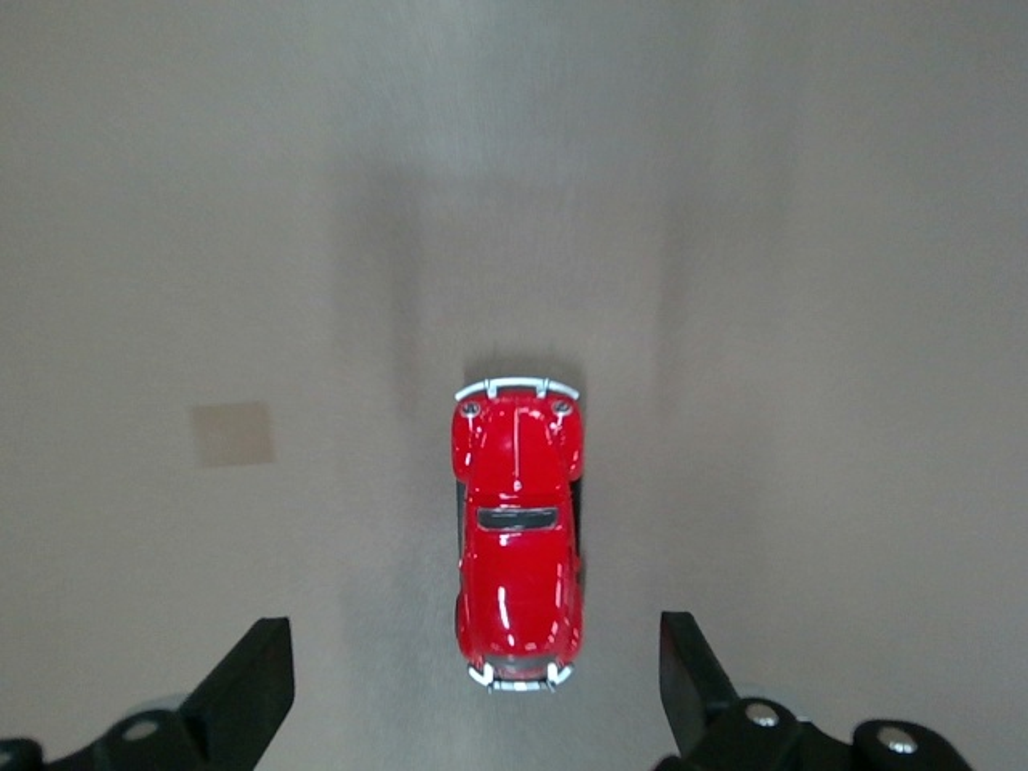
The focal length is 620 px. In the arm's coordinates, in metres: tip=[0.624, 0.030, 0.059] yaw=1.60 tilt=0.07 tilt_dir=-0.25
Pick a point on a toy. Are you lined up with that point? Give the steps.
Toy: at (516, 434)
Where the gripper would land: (489, 568)
Offset right in the picture ~ 0.009 m
Offset up in the picture ~ 0.042 m
Picture right, in the arm's axes = (cos(yaw), sin(yaw)) = (cos(1.60), sin(1.60)) = (-0.029, 1.000)
Picture up, in the arm's axes = (-sin(yaw), cos(yaw)) = (-1.000, -0.029)
Move = offset right * picture right + offset up * picture up = 0.009 * (-0.029, 1.000) + 0.042 * (-1.000, -0.029) = (-0.042, 0.008) m
Goal = tip + move = (0.624, 0.030) + (-0.042, 0.008) = (0.582, 0.038) m
Length of the move = sqrt((-0.042)**2 + 0.008**2) = 0.043 m
Lined up (within 0.02 m)? 0.043 >= 0.02, so no
